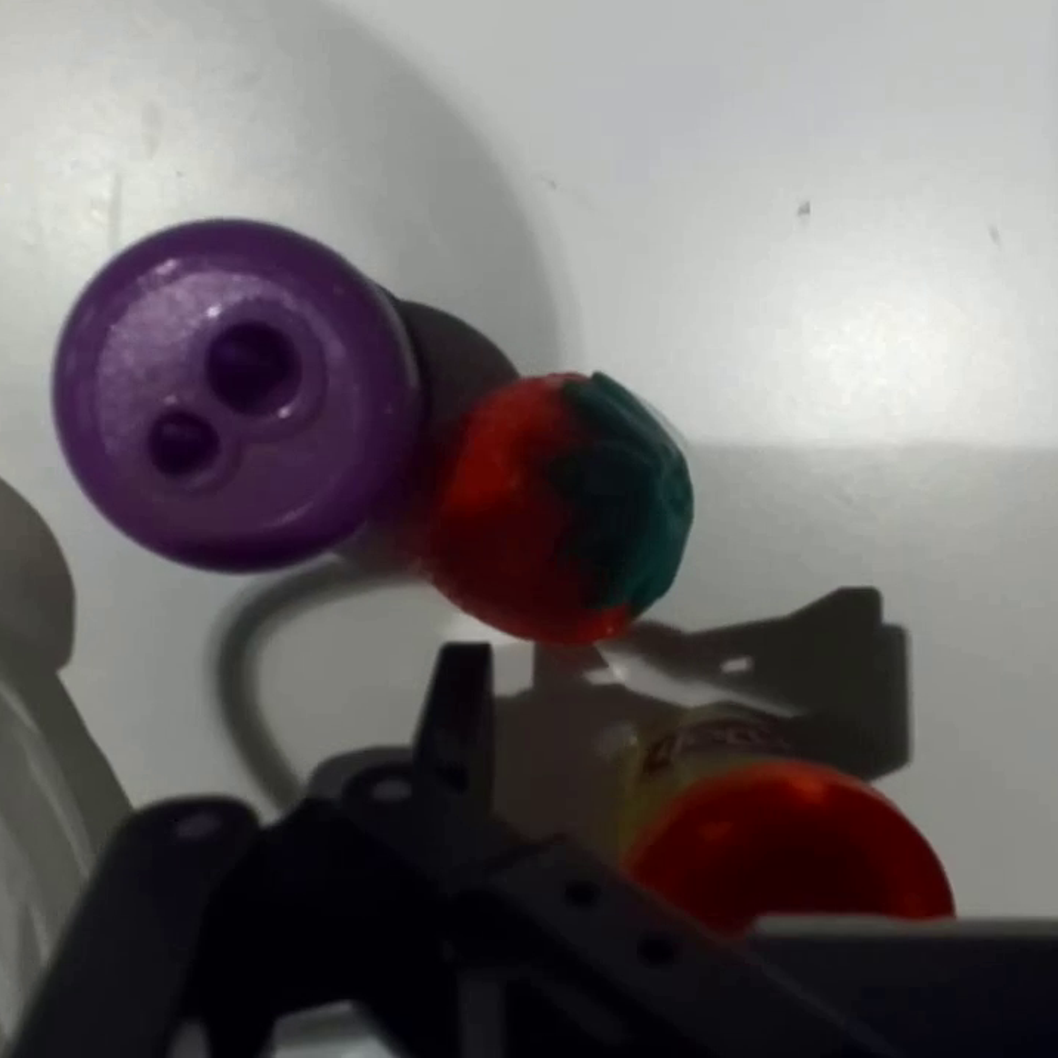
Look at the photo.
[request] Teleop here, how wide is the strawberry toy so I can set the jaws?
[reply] About 39 millimeters.
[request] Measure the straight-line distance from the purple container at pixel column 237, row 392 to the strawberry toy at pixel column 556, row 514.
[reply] About 46 millimeters.
